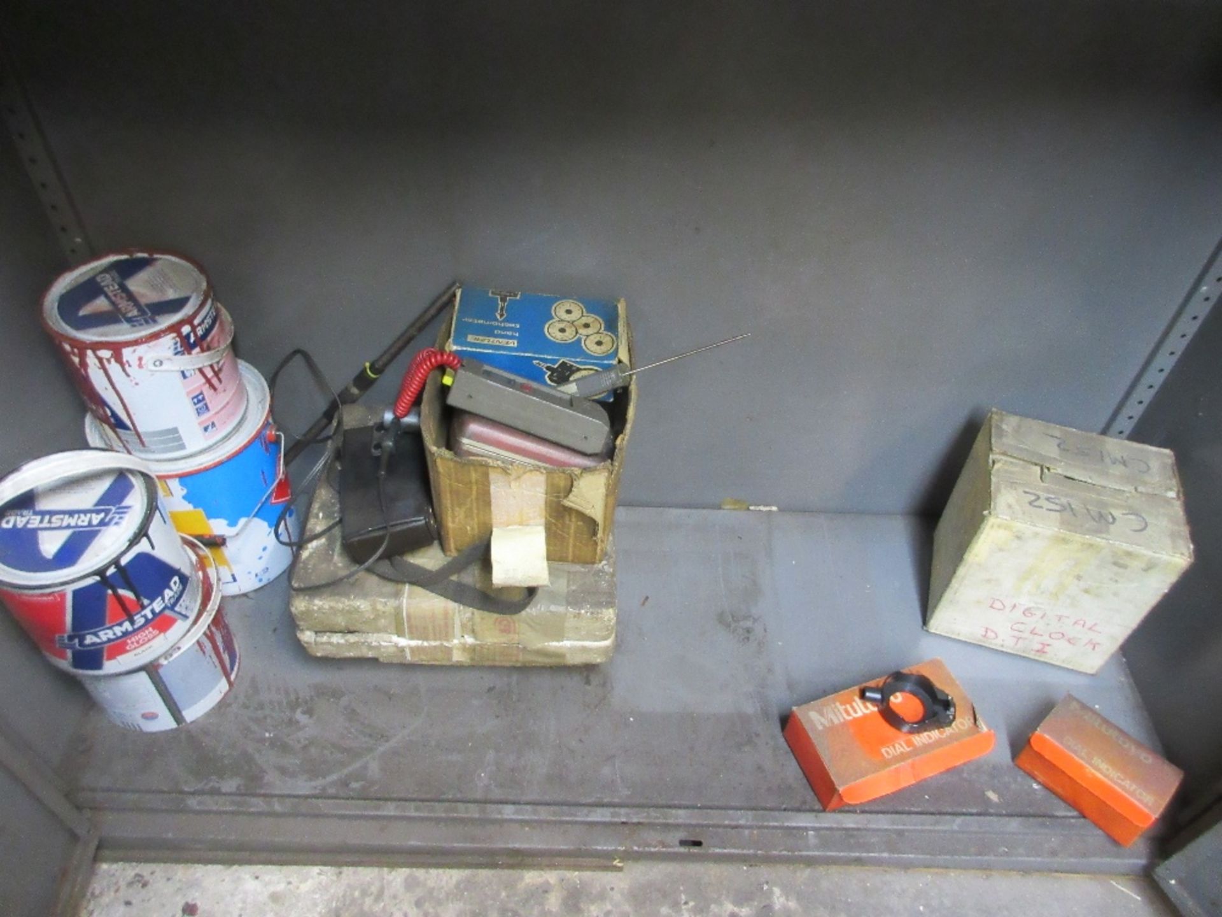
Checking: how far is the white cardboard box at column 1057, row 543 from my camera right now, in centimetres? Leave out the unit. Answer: 88.0
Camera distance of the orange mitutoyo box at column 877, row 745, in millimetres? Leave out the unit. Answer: 862
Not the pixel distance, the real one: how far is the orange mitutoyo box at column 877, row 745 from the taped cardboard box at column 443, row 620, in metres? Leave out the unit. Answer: 0.358
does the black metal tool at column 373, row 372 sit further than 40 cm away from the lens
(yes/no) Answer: yes
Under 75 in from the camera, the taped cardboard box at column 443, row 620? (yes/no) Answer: yes
